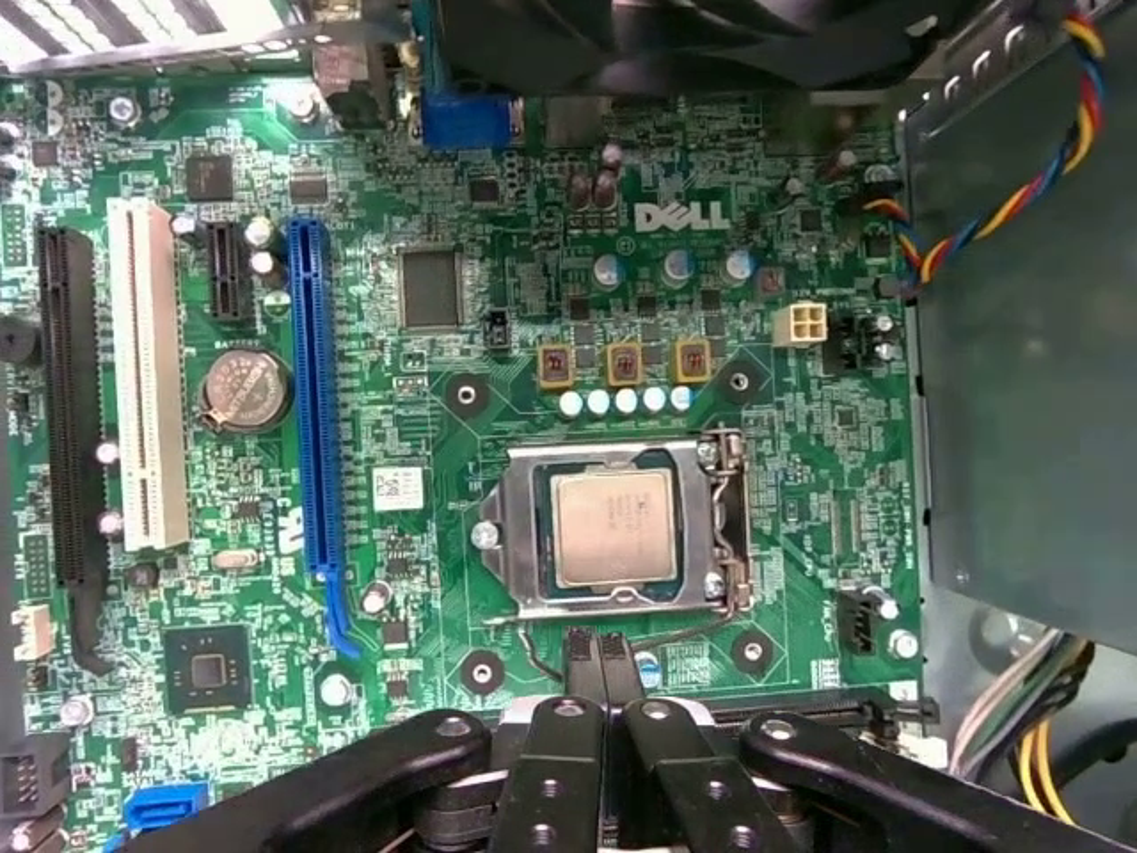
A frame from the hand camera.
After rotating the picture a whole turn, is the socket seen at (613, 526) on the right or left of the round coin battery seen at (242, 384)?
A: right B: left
A
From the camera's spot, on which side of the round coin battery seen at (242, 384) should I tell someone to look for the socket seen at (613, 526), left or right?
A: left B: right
B
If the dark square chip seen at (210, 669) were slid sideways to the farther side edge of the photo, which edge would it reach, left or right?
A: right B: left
A
